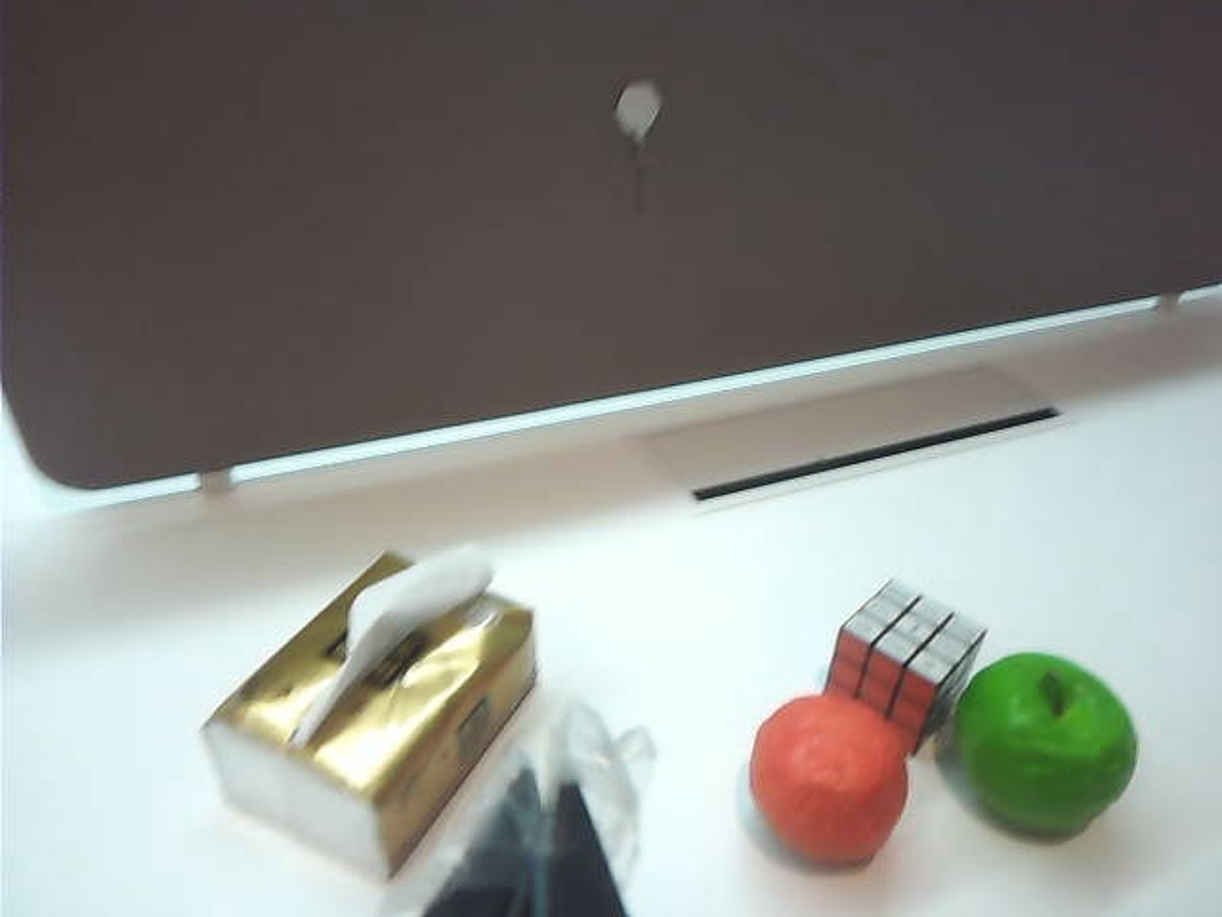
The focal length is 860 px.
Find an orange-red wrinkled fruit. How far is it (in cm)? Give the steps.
Pixel: (829, 768)
Opposite edges: (751, 779), (905, 779)
Size in the image = 905 - 751 = 154 px
True size: about 6.9 cm
Depth = focal length * true size / size in the image = 860 * 6.9 / 154 = 38.5 cm
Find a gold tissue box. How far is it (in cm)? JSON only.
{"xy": [363, 791], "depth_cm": 36.5}
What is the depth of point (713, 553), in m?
0.594
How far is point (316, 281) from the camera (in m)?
0.554
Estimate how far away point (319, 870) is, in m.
0.396
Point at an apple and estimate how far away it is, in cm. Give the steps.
Pixel: (1045, 740)
Opposite edges: (981, 801), (1100, 683)
Size in the image = sqrt((1100 - 981)^2 + (801 - 683)^2) = 168 px
True size: about 8.1 cm
Depth = focal length * true size / size in the image = 860 * 8.1 / 168 = 41.5 cm
